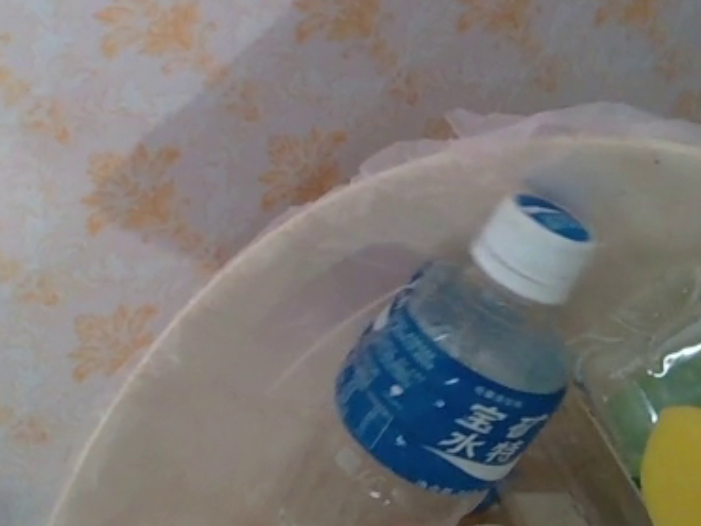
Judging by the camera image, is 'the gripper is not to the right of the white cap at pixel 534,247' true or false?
True.
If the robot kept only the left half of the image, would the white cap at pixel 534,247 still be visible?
No.
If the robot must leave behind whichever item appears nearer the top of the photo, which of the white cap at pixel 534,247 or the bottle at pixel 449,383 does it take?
The bottle.
